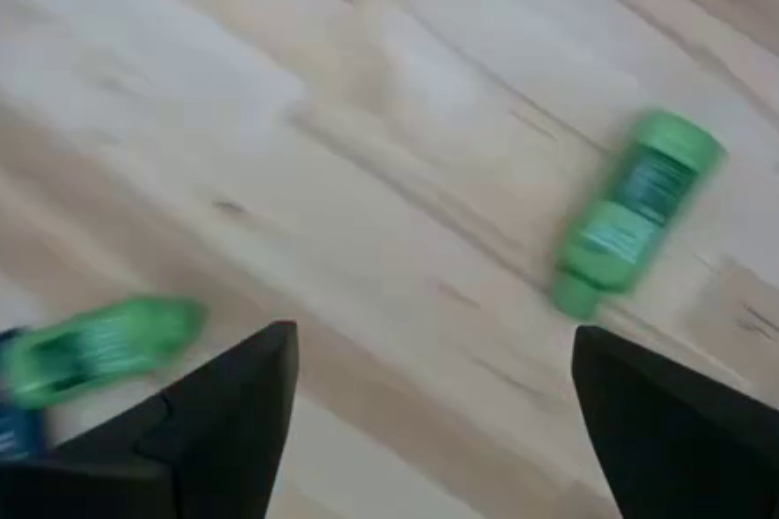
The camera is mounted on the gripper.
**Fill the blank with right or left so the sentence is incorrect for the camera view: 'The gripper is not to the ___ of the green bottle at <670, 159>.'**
left

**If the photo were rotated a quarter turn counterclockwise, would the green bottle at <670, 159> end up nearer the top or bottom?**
top

